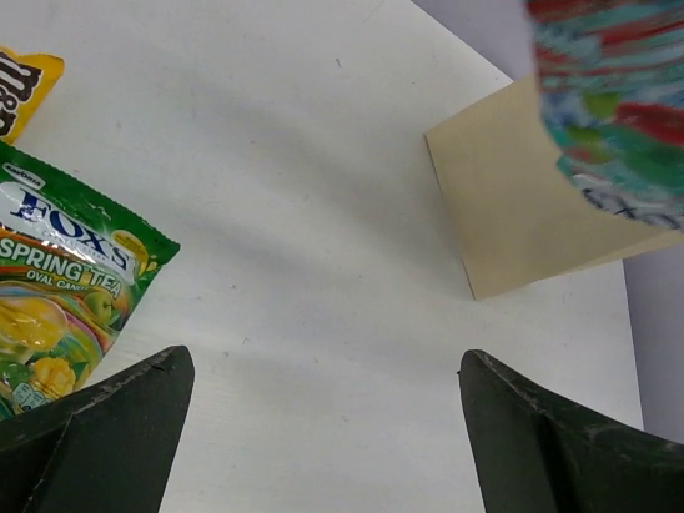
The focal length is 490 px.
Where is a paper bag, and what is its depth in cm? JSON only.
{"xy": [526, 201], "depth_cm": 48.9}
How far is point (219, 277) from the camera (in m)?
0.391
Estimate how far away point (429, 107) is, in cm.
60.2
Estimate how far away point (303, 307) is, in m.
0.430
